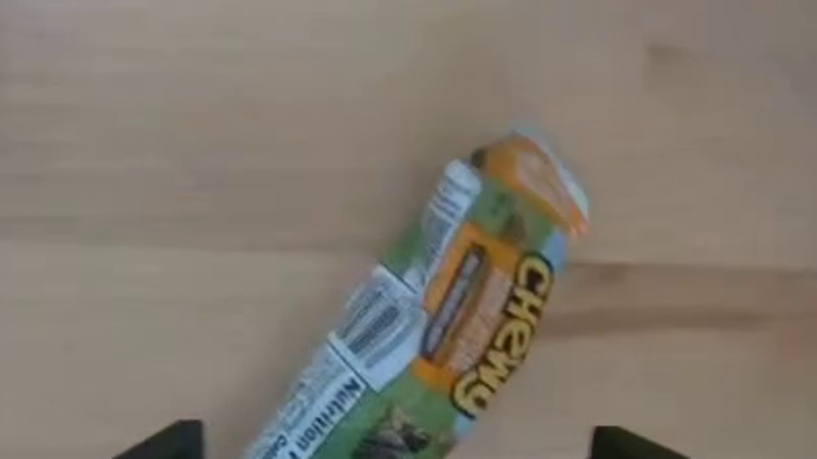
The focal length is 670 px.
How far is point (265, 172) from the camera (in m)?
0.144
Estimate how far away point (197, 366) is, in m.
0.157
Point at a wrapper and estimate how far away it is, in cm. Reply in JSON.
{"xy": [418, 356], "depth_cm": 13.3}
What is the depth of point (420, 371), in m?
0.134
